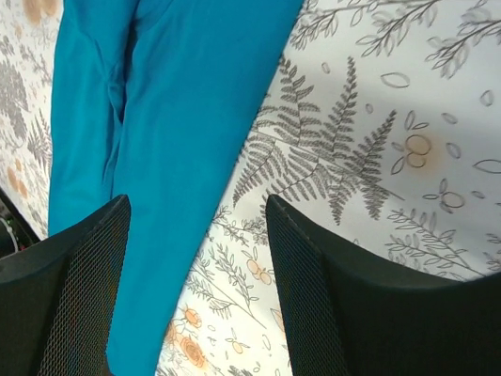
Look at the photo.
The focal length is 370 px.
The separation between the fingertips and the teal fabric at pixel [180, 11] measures 0.117 m.
